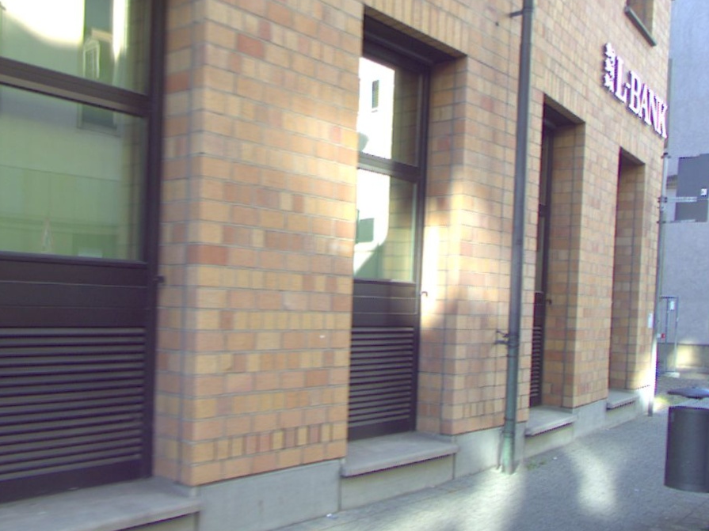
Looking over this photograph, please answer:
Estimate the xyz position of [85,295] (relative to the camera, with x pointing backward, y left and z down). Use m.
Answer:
(-4.24, 1.50, 0.16)

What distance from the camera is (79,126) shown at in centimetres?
451

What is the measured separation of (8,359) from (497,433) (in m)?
4.82

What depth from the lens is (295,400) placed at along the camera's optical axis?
205 inches

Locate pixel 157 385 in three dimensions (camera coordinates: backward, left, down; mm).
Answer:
(-4647, 1199, 705)

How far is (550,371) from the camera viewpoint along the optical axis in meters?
9.54

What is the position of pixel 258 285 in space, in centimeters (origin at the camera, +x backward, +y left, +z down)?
(-488, 60, 12)

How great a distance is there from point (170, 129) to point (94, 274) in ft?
3.28

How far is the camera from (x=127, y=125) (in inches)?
190

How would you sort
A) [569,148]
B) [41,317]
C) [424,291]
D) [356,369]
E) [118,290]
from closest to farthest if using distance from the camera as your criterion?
1. [41,317]
2. [118,290]
3. [356,369]
4. [424,291]
5. [569,148]

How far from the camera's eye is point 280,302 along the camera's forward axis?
5.05 meters

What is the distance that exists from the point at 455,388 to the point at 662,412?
6.58 meters

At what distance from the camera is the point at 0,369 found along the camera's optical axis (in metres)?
3.84

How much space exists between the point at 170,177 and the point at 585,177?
6053mm

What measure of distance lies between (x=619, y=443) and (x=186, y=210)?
649 cm

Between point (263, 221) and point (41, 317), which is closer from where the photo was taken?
point (41, 317)

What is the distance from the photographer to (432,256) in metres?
7.09

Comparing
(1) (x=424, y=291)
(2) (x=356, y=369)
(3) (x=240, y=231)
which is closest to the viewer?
(3) (x=240, y=231)

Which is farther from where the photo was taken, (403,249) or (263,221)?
(403,249)

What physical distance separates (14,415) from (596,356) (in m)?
7.64

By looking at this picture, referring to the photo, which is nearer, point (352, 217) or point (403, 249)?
point (352, 217)

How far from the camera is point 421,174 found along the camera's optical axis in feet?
23.3

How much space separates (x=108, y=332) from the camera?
4.40 metres
